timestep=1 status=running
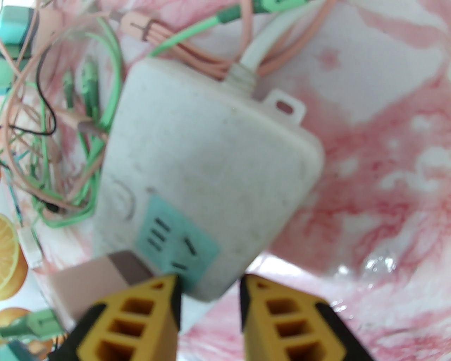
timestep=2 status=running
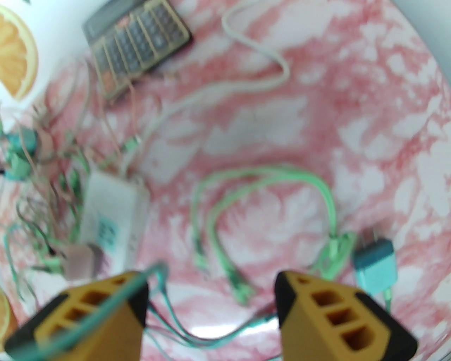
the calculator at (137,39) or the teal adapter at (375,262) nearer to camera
The teal adapter
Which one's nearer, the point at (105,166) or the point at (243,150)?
The point at (243,150)
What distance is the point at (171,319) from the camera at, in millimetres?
230 millimeters
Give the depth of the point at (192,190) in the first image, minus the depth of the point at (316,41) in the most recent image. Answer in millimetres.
-131 millimeters
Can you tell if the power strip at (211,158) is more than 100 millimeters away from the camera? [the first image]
No
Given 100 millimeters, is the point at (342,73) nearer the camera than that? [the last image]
No
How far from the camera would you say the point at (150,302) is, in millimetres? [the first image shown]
68 millimeters
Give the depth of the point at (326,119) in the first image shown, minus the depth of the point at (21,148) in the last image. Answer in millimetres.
-193 millimeters
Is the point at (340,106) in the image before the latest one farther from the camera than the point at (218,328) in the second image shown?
No
